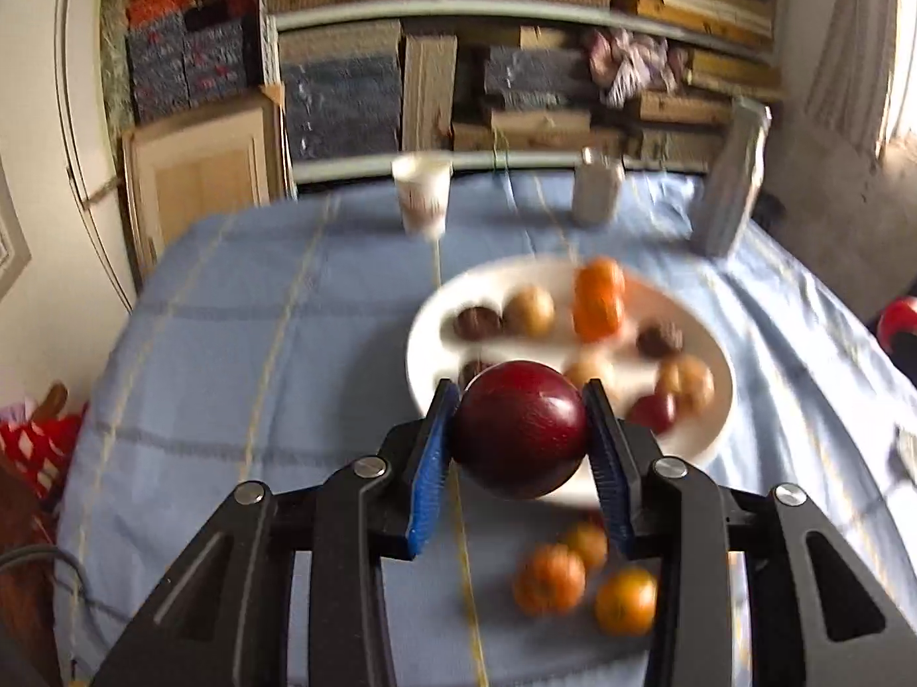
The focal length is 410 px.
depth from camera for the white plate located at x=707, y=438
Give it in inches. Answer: ~9.8 in
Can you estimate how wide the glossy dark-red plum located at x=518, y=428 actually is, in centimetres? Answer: ~3.8 cm
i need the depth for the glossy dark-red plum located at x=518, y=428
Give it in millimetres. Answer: ~99 mm
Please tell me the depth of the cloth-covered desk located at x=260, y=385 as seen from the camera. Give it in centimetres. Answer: ~29.1 cm
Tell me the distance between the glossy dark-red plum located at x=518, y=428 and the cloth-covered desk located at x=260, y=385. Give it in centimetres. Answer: ~29.6 cm
